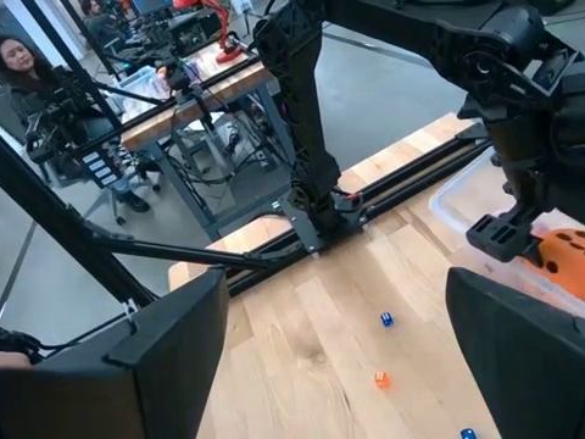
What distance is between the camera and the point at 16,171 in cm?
52.1

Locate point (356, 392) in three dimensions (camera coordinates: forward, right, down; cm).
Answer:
(51.1, 8.4, 22.4)

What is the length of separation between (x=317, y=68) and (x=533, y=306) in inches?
162.70

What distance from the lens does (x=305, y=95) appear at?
1.718 feet

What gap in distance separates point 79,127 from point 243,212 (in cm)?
87.8

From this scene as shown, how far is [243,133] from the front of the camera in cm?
285.1

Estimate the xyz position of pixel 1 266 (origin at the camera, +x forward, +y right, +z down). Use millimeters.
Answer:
(3196, -2299, 372)

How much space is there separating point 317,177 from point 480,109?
309mm

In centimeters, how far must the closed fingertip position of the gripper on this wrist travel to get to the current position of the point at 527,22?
33.2

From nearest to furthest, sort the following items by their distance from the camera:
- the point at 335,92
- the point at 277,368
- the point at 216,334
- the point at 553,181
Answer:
the point at 216,334, the point at 553,181, the point at 277,368, the point at 335,92

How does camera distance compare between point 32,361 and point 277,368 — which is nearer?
point 277,368

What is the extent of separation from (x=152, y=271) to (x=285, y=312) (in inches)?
74.02

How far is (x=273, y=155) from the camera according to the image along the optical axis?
2.508 meters

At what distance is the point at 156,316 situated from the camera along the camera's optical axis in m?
0.076

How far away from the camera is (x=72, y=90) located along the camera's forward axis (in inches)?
74.53

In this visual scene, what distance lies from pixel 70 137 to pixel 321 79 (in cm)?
249.6

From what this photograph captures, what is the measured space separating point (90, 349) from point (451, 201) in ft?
1.660

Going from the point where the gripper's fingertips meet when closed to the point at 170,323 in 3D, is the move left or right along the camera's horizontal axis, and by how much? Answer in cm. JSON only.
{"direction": "left", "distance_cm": 3.6}

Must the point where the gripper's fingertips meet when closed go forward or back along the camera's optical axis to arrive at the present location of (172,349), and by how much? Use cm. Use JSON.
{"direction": "back", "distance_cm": 3.7}

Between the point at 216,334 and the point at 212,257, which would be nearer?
the point at 216,334

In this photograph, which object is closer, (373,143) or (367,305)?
(367,305)

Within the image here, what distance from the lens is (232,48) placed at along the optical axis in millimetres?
2172

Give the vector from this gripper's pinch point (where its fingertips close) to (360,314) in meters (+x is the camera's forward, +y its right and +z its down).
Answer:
(0.490, 0.089, 0.126)

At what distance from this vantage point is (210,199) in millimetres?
2520

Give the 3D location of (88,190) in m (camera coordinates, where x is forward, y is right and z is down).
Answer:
(3.501, -1.776, -0.250)

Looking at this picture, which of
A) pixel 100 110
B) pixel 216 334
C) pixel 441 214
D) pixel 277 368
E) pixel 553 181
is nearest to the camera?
pixel 216 334

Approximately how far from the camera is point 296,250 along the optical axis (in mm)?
732
